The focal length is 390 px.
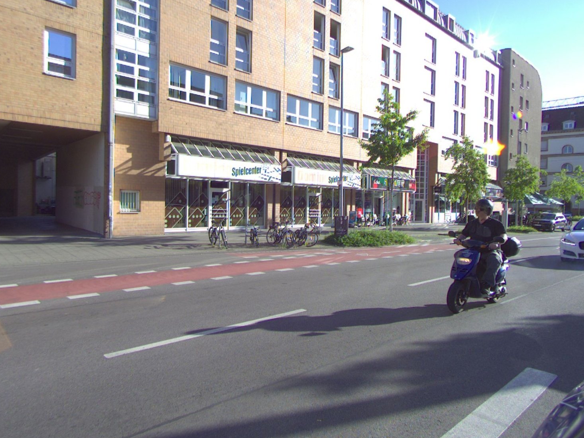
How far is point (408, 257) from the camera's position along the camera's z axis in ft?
43.3

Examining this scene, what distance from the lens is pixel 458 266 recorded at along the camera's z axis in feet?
20.6

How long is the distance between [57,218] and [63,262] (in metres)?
12.9

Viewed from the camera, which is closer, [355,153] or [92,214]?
[92,214]

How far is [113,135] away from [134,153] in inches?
48.6

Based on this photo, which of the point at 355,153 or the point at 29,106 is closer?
the point at 29,106

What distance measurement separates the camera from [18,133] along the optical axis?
55.5 ft

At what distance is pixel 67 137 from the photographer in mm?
18217

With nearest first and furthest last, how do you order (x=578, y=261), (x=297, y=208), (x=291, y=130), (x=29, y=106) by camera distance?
(x=578, y=261)
(x=29, y=106)
(x=291, y=130)
(x=297, y=208)

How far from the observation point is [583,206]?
2390 inches

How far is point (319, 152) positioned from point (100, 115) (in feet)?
45.4

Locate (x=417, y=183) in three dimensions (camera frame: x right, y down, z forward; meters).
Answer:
(10.23, -2.85, 33.46)

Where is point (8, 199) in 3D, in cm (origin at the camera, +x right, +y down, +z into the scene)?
(-2049, -133, 2676)

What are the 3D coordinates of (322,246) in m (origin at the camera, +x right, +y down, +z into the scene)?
(1.24, 1.09, 16.66)

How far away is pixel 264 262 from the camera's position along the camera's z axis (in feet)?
37.1

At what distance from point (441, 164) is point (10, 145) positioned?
3403cm

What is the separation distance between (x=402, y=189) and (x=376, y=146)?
12.7 m

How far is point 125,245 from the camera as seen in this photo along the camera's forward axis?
13979mm

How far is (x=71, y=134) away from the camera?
1740 centimetres

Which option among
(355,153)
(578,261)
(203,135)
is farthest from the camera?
(355,153)

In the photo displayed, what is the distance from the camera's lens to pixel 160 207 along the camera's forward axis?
1854cm

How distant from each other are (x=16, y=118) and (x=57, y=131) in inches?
123
